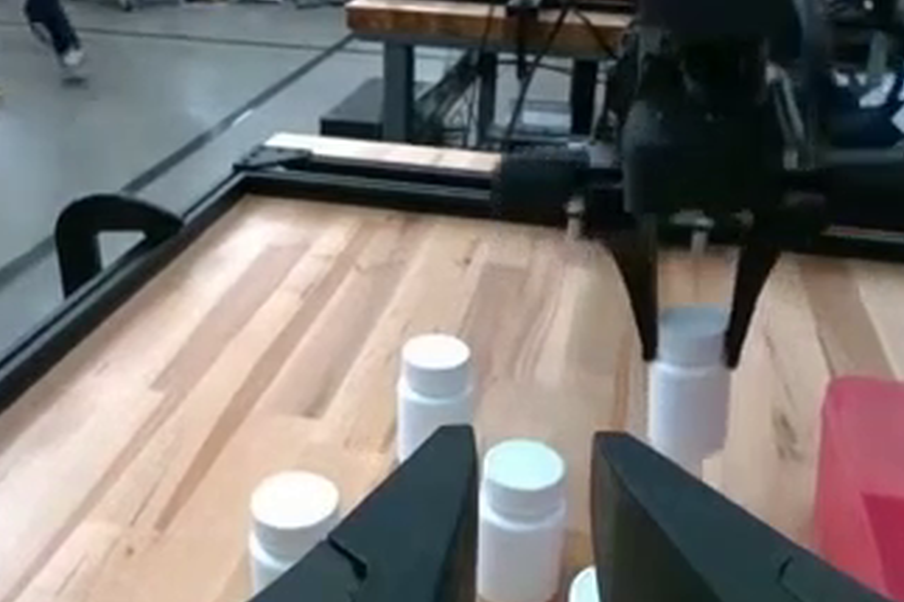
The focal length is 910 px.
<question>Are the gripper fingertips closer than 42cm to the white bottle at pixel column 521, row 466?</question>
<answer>yes</answer>
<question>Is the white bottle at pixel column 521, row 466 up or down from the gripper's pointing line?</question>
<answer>down</answer>
